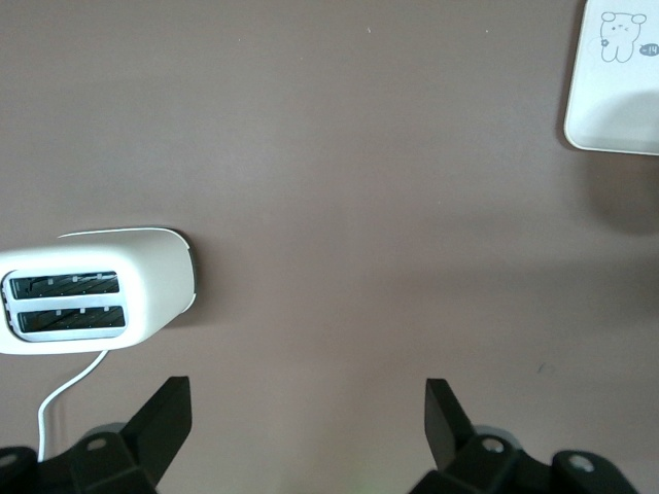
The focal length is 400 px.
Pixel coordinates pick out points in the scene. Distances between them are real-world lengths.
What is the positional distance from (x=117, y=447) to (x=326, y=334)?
535 mm

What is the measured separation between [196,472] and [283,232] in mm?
445

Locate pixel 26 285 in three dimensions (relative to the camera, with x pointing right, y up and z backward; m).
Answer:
(-0.373, -0.042, -0.481)

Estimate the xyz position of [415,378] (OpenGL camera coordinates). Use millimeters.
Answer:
(133, -204, -640)

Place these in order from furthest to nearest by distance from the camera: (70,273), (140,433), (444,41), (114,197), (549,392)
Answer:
(549,392) → (114,197) → (444,41) → (70,273) → (140,433)

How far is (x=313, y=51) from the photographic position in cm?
55.7

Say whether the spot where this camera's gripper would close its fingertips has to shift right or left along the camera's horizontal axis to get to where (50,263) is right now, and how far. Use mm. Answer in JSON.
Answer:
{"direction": "left", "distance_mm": 316}

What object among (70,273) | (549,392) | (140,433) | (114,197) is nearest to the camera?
(140,433)

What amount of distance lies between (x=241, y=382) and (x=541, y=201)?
0.543 meters

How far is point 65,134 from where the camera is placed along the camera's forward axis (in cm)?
58.2

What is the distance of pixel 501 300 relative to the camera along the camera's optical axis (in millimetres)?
615

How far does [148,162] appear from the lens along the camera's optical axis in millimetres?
587

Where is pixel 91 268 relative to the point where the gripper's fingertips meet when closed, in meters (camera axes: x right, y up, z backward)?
(-0.266, 0.043, -0.289)

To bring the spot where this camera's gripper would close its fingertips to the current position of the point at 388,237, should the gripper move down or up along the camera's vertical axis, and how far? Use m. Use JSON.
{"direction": "up", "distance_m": 0.084}

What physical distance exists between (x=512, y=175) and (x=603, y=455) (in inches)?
19.46

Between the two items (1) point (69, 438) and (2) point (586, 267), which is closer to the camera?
(2) point (586, 267)

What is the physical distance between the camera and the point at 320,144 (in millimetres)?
579

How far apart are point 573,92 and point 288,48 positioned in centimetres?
40.5

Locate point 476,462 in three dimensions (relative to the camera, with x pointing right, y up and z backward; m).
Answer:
(0.036, -0.052, -0.098)

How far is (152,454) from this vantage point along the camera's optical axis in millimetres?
123

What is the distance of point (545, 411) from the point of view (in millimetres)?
646

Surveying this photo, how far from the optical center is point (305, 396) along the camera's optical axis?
2.128ft

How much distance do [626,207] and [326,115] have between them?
0.464 meters

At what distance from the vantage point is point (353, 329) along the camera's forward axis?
628mm

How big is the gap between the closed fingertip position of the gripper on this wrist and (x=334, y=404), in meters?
0.521

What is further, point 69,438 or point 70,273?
point 69,438

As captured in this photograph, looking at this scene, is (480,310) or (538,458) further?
(538,458)
